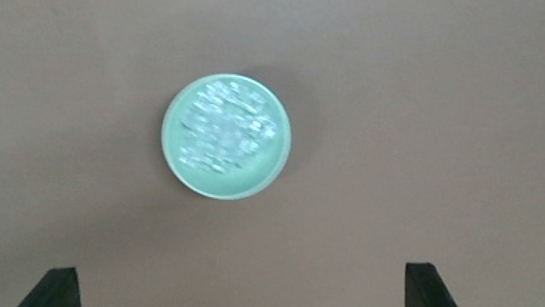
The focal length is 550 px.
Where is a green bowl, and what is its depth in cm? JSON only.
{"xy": [224, 124], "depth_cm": 61.4}
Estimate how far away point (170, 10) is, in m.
0.630
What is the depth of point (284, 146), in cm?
60.1
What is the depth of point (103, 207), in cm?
63.5
